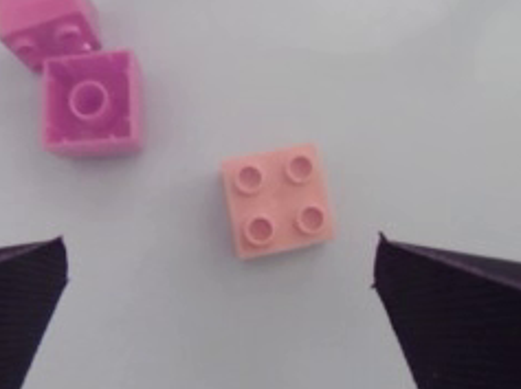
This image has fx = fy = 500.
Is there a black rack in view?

No.

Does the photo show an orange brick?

Yes.

